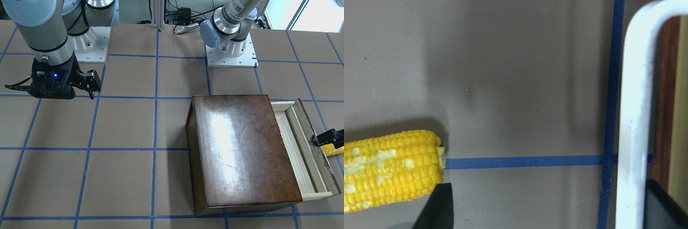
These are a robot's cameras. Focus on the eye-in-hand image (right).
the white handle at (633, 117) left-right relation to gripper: Right.
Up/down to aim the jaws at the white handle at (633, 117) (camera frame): Up.
